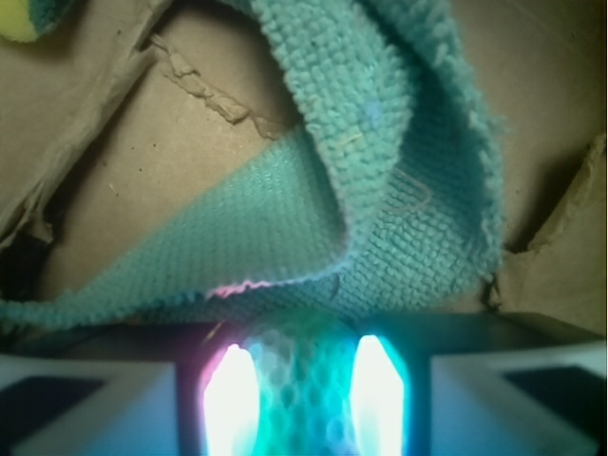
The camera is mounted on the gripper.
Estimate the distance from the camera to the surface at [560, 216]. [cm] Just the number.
7.0
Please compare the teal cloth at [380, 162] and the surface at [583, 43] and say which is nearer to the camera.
teal cloth at [380, 162]
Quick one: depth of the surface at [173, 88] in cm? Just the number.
7.8
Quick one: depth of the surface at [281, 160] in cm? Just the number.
6.9
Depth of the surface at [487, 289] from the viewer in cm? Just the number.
7.8
